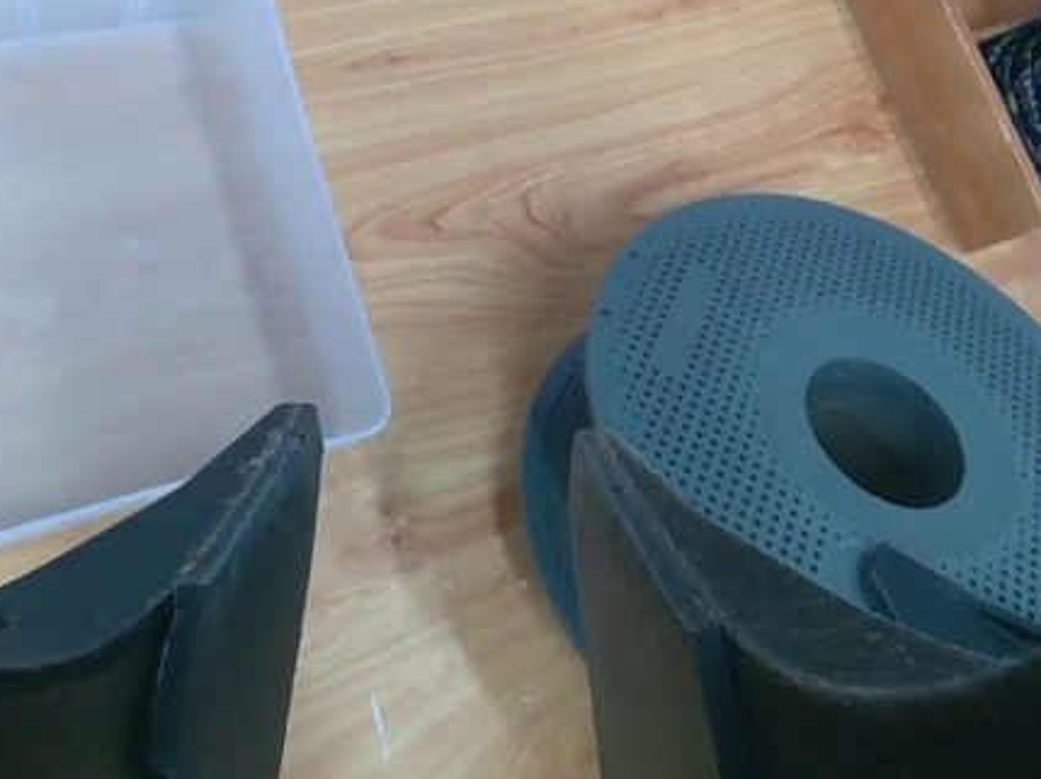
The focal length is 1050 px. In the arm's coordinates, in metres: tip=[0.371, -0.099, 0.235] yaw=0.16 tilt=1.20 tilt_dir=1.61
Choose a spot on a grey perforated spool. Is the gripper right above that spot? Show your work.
Grey perforated spool: pixel (833, 384)
Going straight down, the gripper lands at: (247, 552)
Offset right in the image ≈ 0.175 m
Offset up in the image ≈ 0.055 m
Image right, in the arm's axes = (cos(yaw), sin(yaw)) = (cos(0.16), sin(0.16)) = (0.987, 0.159)
Image up, in the arm's axes = (-sin(yaw), cos(yaw)) = (-0.159, 0.987)
Move = offset right × image right + offset up × image up = 0.175 × (0.987, 0.159) + 0.055 × (-0.159, 0.987) = (0.164, 0.082) m
Goal = tip + move = (0.371, -0.099) + (0.164, 0.082) = (0.535, -0.017) m
Length of the move = √(0.164² + 0.082²) = 0.183 m
Lined up (within 0.02 m)? 0.183 ≥ 0.02, so no
